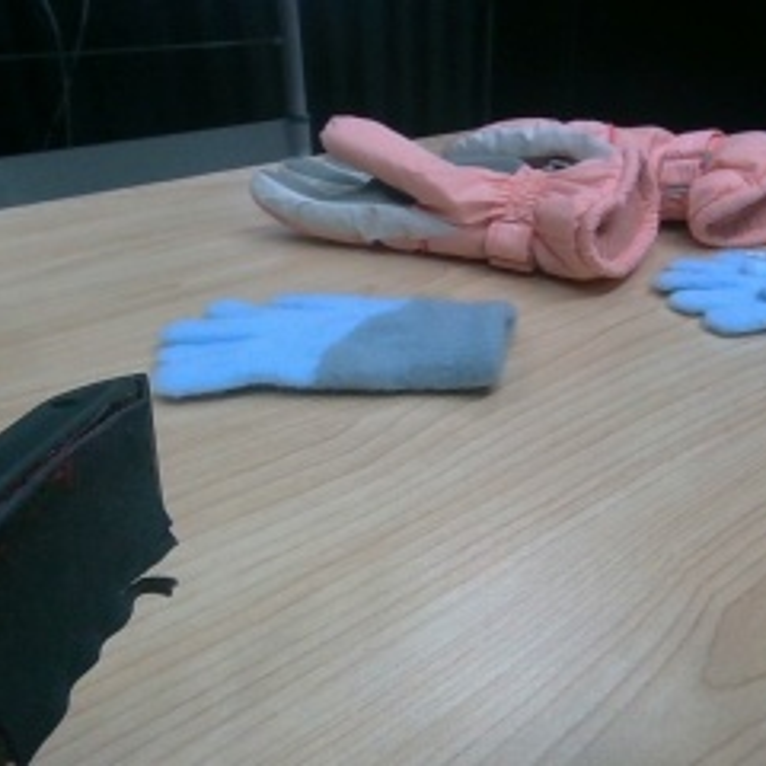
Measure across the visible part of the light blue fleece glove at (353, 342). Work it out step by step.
Real size: about 13.7 cm
Edges: (160, 348), (507, 339)
Size in the image = sqrt((507 - 160)^2 + (348 - 339)^2) = 347 px
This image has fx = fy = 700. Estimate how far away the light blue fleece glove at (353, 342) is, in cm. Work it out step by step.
Distance = focal length * real size / size in the image = 700 * 13.7 / 347 = 27.6 cm
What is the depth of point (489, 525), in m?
0.191
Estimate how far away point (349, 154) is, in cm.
35.3
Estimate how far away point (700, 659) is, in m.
0.154
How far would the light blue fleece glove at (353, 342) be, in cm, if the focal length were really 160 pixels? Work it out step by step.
Distance = focal length * real size / size in the image = 160 * 13.7 / 347 = 6.3 cm
